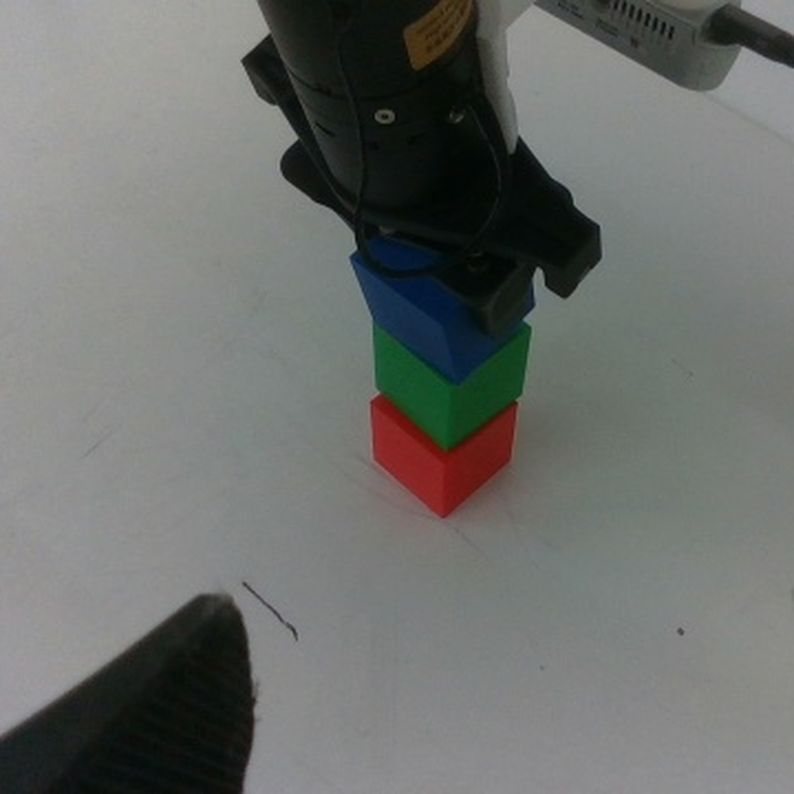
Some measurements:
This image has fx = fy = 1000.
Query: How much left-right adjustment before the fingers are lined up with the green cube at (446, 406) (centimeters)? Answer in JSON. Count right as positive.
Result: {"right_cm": -3.2}
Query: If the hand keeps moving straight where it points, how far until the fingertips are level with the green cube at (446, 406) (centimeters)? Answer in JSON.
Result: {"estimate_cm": 29.7}
